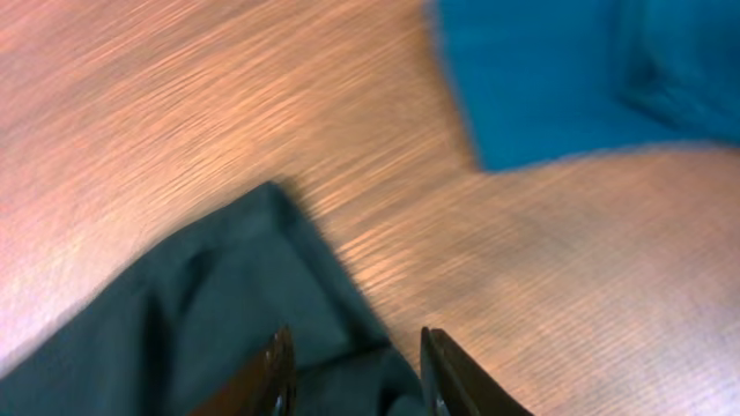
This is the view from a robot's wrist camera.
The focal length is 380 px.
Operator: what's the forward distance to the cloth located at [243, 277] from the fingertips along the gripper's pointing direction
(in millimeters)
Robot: Roughly 60 mm.
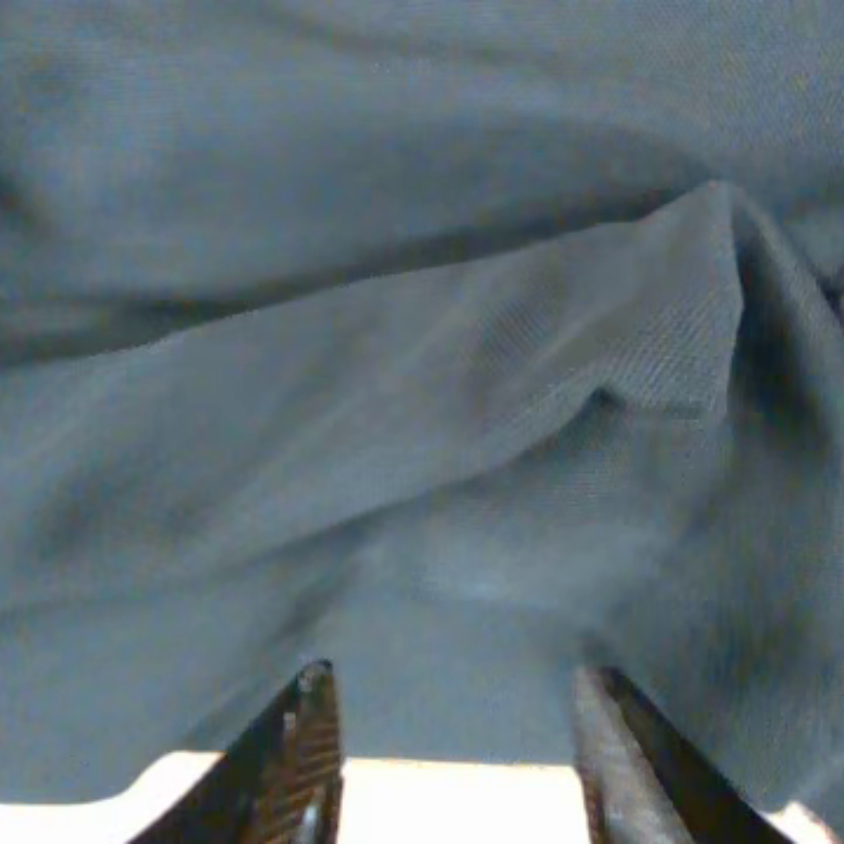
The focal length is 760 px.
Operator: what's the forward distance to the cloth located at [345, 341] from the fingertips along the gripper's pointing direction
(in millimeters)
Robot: Roughly 68 mm.
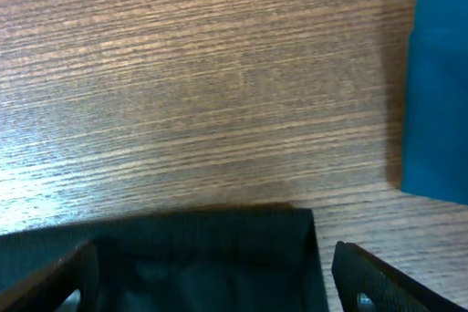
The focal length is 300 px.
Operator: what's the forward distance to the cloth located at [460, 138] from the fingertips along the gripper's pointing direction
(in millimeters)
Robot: Roughly 27 mm.
